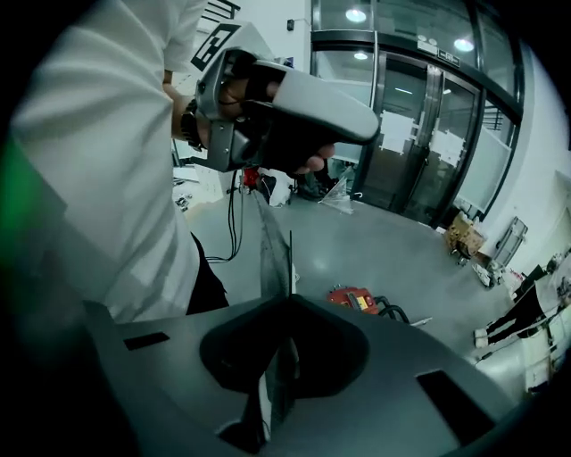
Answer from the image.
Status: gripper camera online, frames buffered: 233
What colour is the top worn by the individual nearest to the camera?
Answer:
The top is white.
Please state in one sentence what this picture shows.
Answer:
The picture is a wide-angle view from a gripper-mounted camera in an indoor workspace, with someone close by holding a handheld device.
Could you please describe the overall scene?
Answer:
The scene is an indoor room with a smooth grey floor, pale walls and dark-framed glass doors at the back. Various items rest on the floor, including a red object near the centre and a brown box towards the right. The dark parts of a gripper occupy the lower portion of the view.
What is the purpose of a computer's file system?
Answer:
A file system organises how data is stored on and retrieved from a storage device.
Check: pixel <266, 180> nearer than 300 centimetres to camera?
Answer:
yep
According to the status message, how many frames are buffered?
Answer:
233 frames.
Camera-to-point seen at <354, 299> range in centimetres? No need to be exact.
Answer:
58 centimetres
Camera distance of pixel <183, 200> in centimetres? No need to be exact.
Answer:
270 centimetres
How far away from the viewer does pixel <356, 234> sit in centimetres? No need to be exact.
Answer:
161 centimetres
